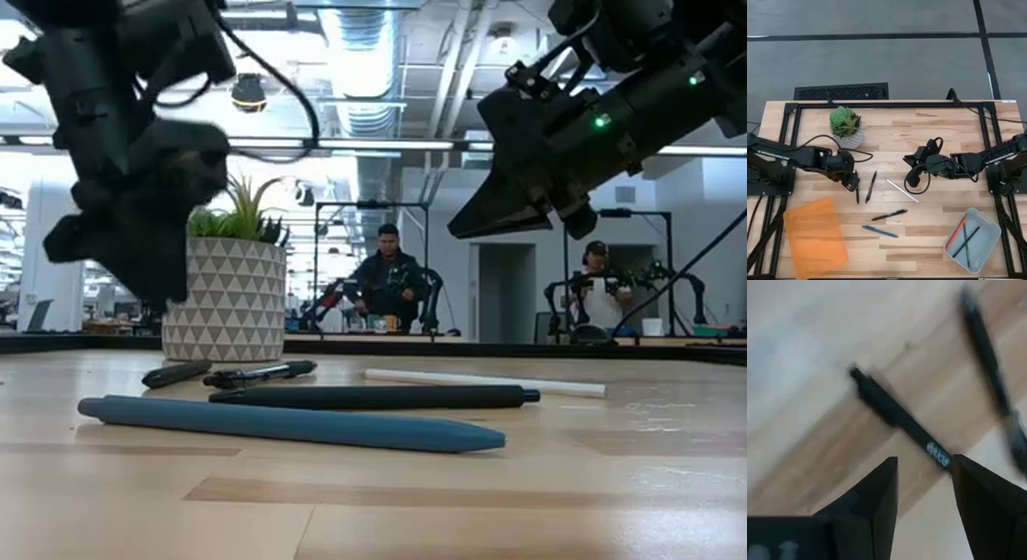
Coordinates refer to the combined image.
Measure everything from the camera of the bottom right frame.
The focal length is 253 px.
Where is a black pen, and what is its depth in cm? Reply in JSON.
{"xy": [903, 420], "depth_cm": 15.1}
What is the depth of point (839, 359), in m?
0.143
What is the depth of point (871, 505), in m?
0.064
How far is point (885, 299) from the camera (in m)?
0.149
